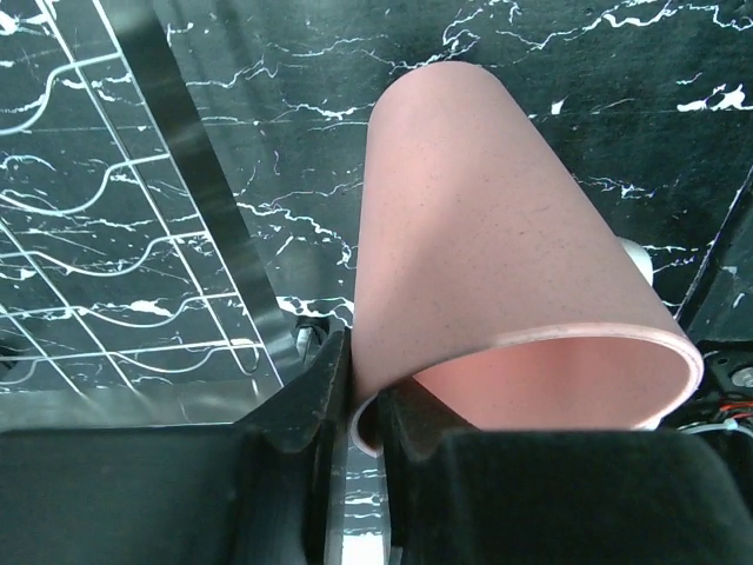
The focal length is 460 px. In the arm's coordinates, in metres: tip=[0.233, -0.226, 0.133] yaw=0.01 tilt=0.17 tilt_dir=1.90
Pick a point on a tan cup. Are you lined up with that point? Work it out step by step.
Tan cup: at (500, 294)
Going straight down, the gripper lands at: (378, 176)
Gap right in the picture ≈ 0.030 m
Gap up in the picture ≈ 0.050 m (measured in the arm's xy plane; from this camera angle, the point appears below the landing spot)
Picture right, in the arm's axes = (cos(yaw), sin(yaw)) = (cos(0.01), sin(0.01)) = (1.000, 0.010)
Picture up, in the arm's axes = (-sin(yaw), cos(yaw)) = (-0.010, 1.000)
Move = gap right × picture right + gap up × picture up = 0.030 × (1.000, 0.010) + 0.050 × (-0.010, 1.000) = (0.029, 0.050) m
Goal = tip + move = (0.233, -0.226) + (0.029, 0.050) = (0.262, -0.176) m
Length of the move = √(0.029² + 0.050²) = 0.058 m
Lined up (within 0.02 m)? 0.058 ≥ 0.02, so no
